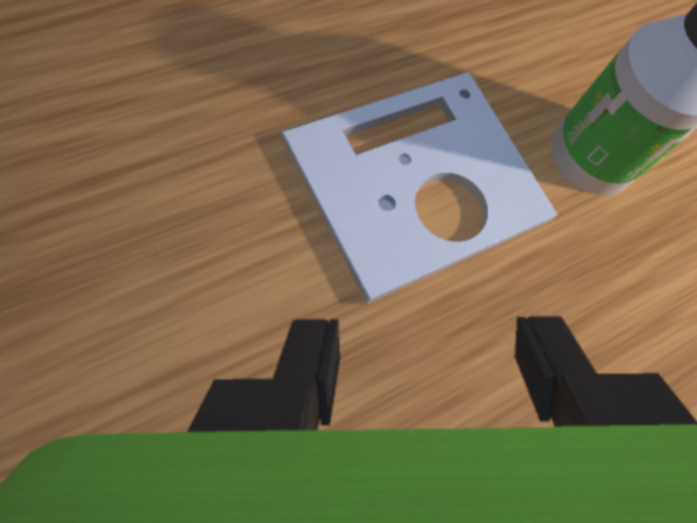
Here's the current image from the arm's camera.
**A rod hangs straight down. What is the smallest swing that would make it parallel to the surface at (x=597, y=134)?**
0 degrees

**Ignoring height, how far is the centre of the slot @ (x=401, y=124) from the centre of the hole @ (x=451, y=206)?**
5 centimeters

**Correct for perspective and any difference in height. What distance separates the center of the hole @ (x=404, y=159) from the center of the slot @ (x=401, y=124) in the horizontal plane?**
2 centimeters

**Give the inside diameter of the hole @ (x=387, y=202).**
1 centimeter

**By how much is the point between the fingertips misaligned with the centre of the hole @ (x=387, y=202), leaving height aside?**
11 centimeters

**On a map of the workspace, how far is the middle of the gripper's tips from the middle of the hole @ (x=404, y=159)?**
14 centimeters

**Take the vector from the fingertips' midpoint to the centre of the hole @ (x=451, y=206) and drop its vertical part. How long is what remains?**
12 centimeters

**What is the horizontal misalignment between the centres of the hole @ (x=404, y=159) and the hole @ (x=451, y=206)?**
4 centimeters

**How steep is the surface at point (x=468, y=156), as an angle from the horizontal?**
0 degrees

